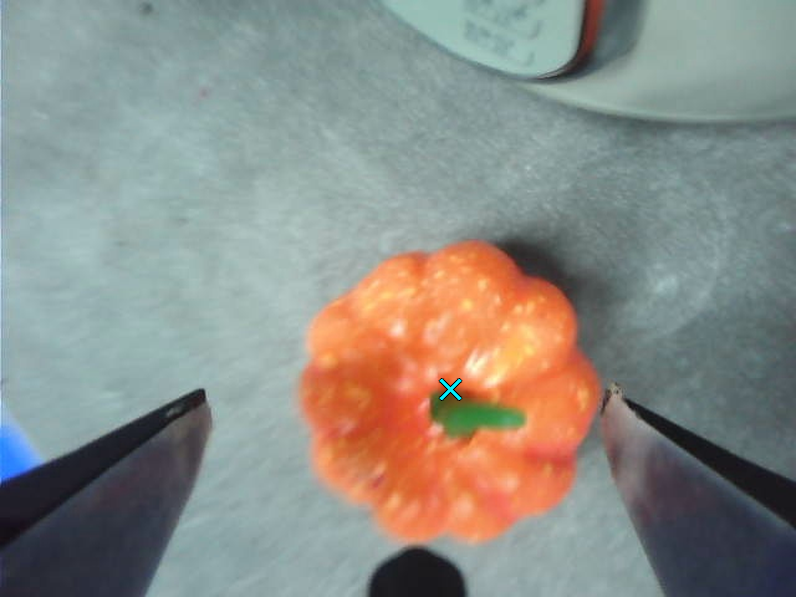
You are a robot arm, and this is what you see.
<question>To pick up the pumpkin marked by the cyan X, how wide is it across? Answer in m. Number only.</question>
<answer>0.077</answer>
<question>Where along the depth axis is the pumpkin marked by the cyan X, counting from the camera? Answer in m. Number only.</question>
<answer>0.141</answer>
